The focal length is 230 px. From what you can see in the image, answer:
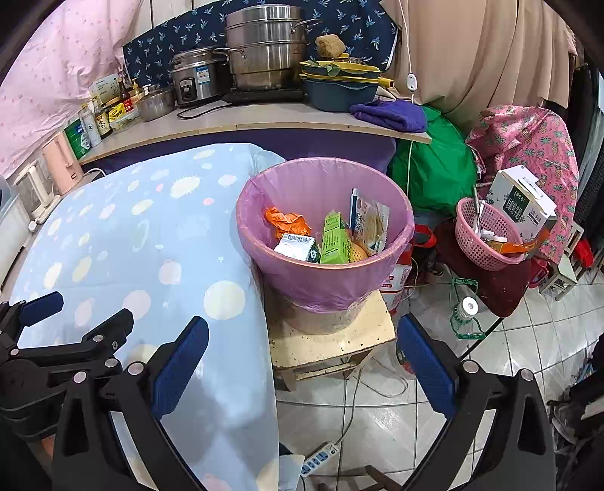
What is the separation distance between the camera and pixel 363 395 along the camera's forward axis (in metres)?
0.774

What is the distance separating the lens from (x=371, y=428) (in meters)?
0.681

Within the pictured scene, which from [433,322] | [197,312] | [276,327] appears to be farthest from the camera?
[433,322]

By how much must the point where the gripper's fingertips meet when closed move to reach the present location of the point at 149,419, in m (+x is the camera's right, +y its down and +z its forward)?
(-0.045, 0.010, -0.087)

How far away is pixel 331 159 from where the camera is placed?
389mm

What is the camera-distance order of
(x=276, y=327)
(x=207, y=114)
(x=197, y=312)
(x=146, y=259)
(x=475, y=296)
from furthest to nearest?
(x=207, y=114) → (x=475, y=296) → (x=276, y=327) → (x=146, y=259) → (x=197, y=312)

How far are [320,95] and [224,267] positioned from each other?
534mm

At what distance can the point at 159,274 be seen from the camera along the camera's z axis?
0.856 ft

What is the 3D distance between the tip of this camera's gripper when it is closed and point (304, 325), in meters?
0.316

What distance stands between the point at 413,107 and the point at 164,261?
0.706 metres

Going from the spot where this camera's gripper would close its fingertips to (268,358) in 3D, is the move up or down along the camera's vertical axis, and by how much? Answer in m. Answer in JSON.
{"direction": "down", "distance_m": 0.079}

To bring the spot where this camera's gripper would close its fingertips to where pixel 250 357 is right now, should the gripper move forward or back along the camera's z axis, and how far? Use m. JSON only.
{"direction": "forward", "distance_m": 0.080}

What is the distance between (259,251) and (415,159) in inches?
24.13

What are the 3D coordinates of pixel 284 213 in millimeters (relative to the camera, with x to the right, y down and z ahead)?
(-34, -70, 410)

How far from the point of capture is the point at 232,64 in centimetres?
55.9

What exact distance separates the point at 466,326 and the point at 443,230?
1.066 feet

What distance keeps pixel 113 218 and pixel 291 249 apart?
0.364 meters

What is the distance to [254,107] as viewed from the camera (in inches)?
24.68

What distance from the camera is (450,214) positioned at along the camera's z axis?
0.668m

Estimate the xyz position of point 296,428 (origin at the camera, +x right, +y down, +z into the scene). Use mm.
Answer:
(-25, 653, 698)

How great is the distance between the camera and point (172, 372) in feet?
0.229

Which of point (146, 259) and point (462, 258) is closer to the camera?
point (146, 259)

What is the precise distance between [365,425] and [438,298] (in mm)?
700

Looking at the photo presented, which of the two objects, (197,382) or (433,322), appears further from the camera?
(433,322)

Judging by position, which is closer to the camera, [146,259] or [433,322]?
[146,259]

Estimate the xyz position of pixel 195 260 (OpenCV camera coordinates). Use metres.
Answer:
(-0.139, 0.008, 0.280)

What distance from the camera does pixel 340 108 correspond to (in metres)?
0.550
